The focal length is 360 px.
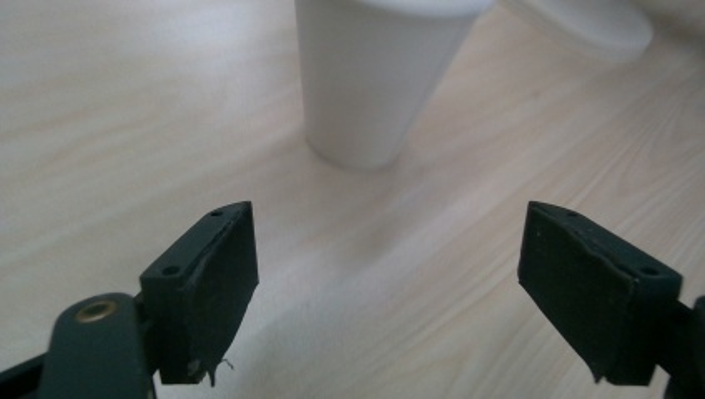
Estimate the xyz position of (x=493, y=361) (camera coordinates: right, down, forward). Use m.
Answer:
(0.058, 0.067, 0.148)

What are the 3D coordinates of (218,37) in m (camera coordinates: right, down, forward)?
(-0.084, -0.101, 0.224)

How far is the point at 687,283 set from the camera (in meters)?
0.181

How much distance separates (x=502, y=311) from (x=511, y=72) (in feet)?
0.565

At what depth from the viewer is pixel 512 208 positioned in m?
0.192

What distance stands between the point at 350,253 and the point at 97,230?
0.354 feet

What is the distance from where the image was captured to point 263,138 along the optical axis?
0.189 m

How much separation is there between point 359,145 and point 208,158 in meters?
0.075

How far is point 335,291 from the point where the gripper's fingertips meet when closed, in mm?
54

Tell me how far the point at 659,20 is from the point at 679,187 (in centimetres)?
21.4

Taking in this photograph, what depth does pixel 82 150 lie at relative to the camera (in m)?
0.169

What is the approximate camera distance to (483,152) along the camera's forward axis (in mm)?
208

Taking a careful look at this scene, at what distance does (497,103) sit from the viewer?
0.761 ft

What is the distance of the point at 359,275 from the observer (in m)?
0.160

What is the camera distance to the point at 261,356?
13.7cm

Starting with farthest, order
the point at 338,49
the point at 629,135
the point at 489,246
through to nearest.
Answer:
the point at 629,135 → the point at 489,246 → the point at 338,49

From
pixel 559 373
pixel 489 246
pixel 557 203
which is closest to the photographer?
pixel 559 373

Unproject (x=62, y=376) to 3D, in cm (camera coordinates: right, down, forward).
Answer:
(-4.0, 2.4, 4.9)

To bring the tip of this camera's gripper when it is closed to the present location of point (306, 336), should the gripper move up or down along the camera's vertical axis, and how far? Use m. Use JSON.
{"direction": "down", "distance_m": 0.047}

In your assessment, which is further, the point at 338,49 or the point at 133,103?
the point at 133,103

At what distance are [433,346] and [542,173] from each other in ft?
0.402

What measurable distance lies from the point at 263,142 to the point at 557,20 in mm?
258

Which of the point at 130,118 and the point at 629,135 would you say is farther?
the point at 629,135

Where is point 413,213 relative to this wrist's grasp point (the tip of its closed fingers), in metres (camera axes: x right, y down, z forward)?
(0.021, -0.001, 0.067)

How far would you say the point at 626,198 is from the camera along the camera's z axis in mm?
206

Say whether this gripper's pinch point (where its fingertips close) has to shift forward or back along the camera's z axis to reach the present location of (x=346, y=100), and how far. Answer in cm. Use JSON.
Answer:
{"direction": "forward", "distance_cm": 3.5}

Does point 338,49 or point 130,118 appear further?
point 130,118
